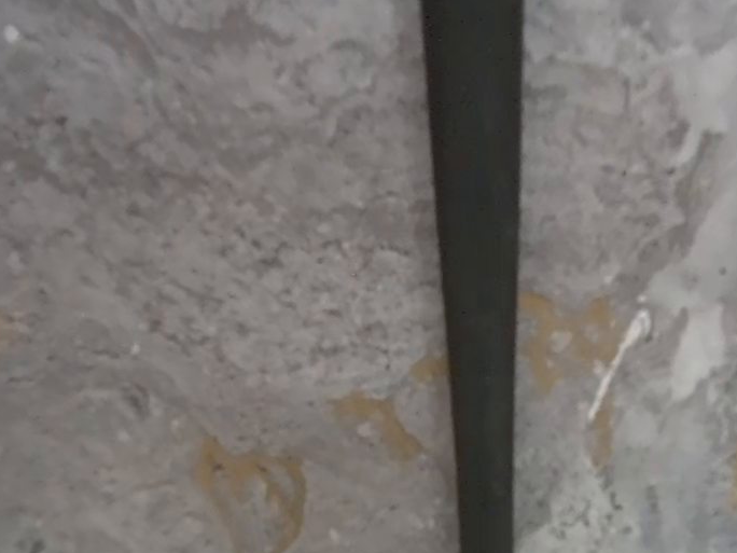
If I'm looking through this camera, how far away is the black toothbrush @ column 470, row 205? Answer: ~9.2 cm
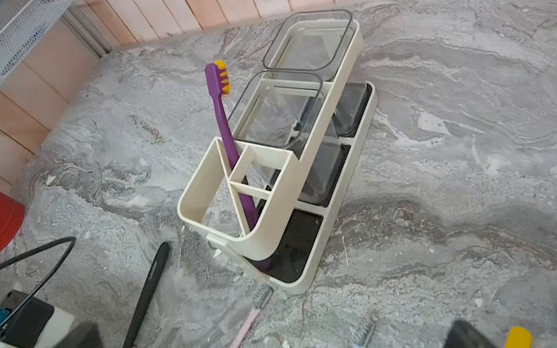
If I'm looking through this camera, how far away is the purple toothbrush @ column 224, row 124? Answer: ~28.9 cm
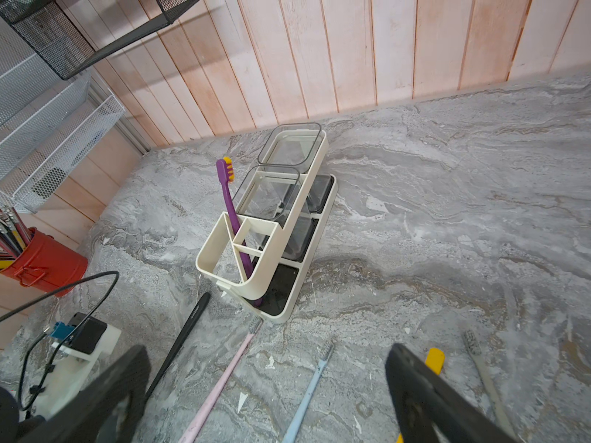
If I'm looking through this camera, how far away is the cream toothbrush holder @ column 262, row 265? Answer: ~25.0 cm
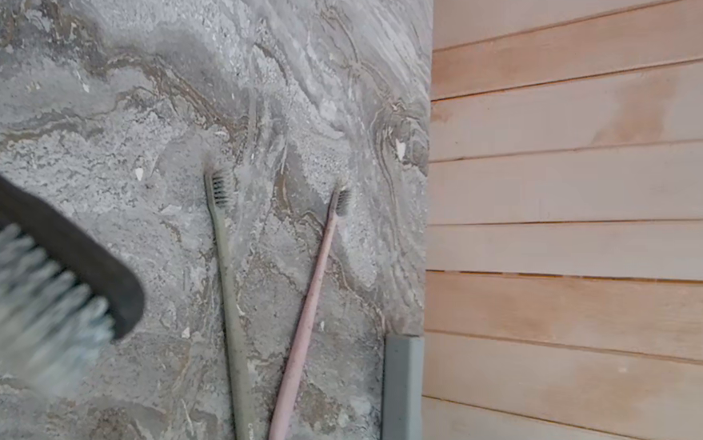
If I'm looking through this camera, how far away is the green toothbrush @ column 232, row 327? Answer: ~30.9 cm
